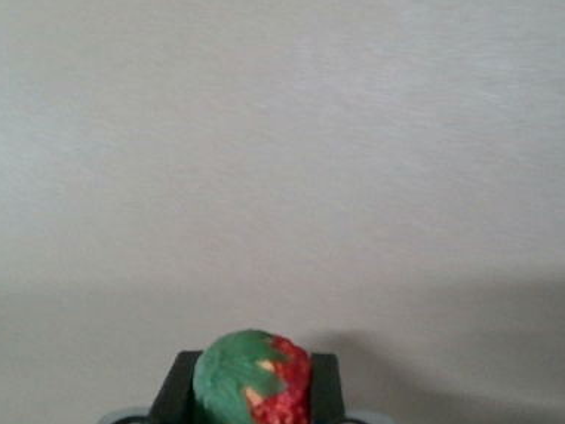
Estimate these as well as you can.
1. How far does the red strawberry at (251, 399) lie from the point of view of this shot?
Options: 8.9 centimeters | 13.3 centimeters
13.3 centimeters
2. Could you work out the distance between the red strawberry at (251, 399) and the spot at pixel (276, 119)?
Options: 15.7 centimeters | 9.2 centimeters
9.2 centimeters
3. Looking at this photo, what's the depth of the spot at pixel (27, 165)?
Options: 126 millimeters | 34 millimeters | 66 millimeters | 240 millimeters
240 millimeters
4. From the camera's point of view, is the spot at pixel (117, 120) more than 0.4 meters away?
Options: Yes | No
No
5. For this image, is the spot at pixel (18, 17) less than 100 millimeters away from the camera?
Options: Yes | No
No
